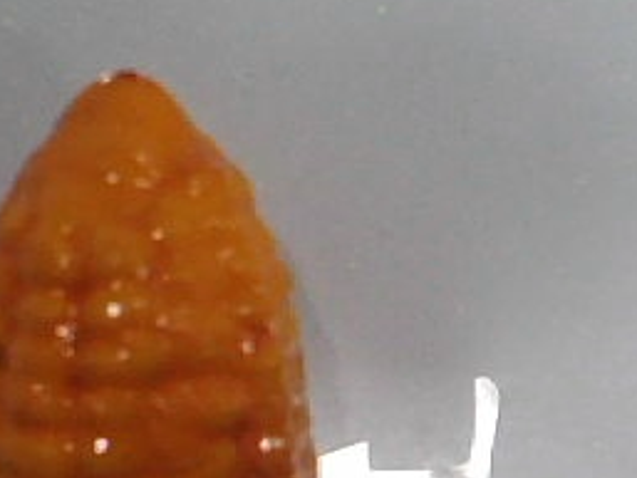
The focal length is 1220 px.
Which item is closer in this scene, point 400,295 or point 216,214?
point 216,214

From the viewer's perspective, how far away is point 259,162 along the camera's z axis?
149 mm

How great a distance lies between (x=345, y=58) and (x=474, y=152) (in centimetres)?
2.0

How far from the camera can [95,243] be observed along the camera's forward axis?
11.8cm

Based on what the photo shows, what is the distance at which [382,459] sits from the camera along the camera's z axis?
158 mm

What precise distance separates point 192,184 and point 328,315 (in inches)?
1.49

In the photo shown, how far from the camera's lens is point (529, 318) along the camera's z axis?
0.517 ft

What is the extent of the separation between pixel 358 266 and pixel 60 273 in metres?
0.046

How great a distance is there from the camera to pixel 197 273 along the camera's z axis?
0.121 m

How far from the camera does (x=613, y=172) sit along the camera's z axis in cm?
15.6

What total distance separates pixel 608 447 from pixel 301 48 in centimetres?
6.5

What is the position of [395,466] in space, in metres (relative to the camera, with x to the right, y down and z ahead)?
(0.010, 0.029, 0.158)

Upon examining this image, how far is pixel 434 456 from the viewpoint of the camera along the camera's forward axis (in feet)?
0.522

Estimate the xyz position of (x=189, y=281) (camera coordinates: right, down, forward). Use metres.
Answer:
(-0.013, 0.004, 0.120)

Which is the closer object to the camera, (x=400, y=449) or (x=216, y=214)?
(x=216, y=214)

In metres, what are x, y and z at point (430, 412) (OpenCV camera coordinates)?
(0.014, 0.022, 0.158)

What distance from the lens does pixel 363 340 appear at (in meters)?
0.155

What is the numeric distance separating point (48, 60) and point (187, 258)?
0.124 feet

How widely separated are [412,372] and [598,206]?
1.20 inches

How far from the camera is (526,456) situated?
161 mm
